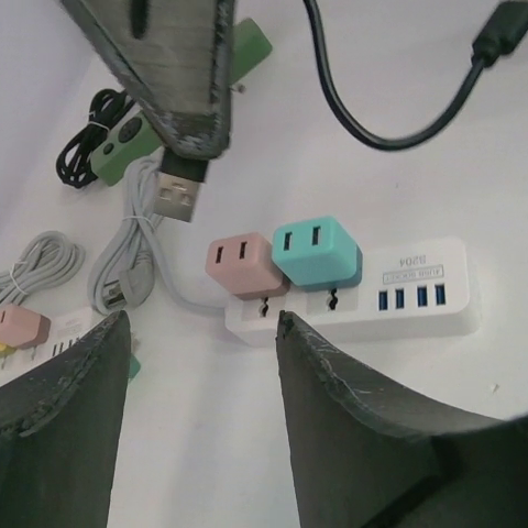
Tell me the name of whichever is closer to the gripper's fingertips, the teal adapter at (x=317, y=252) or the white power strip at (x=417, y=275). the teal adapter
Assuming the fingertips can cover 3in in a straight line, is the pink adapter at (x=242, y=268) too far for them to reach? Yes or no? yes
